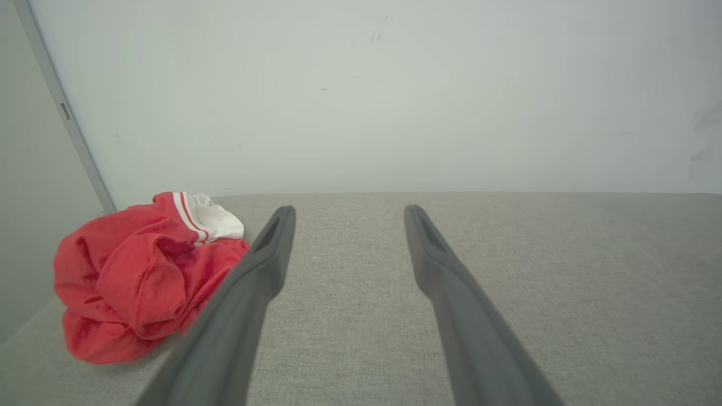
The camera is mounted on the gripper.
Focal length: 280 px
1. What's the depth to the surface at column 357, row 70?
~56.2cm
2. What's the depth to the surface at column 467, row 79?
~55.6cm
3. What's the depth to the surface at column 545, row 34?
~51.3cm
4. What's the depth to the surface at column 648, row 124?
~57.4cm
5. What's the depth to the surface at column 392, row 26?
~52.4cm
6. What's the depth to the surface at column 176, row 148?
~65.7cm
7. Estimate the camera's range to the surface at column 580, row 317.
~23.6cm
